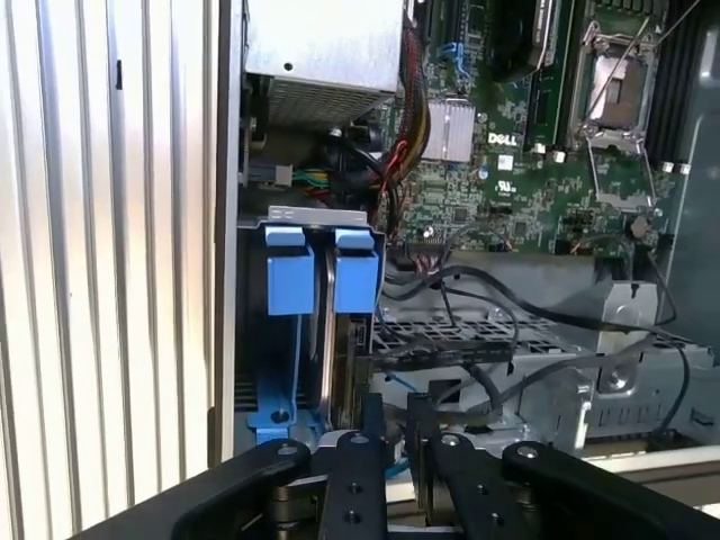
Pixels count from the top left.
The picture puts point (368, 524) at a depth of 7.7 cm.
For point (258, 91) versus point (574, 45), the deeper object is point (574, 45).
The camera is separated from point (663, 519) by 7.6 cm.
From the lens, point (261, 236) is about 19.5 cm away.
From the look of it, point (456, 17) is 32.6 cm from the camera.
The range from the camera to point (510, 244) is 36.0 cm.
